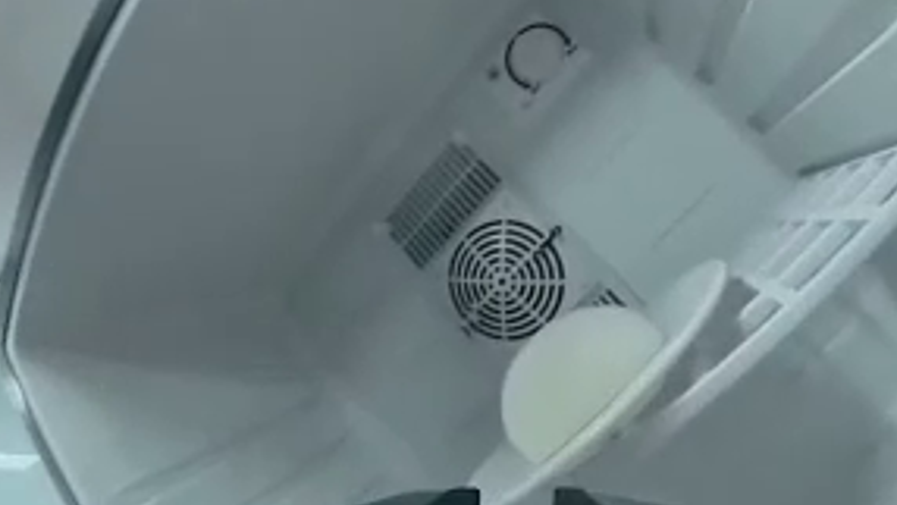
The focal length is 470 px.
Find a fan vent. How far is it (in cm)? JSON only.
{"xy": [506, 277], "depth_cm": 31.2}
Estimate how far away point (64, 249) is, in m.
0.184
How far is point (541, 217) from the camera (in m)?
0.307
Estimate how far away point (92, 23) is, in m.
0.147
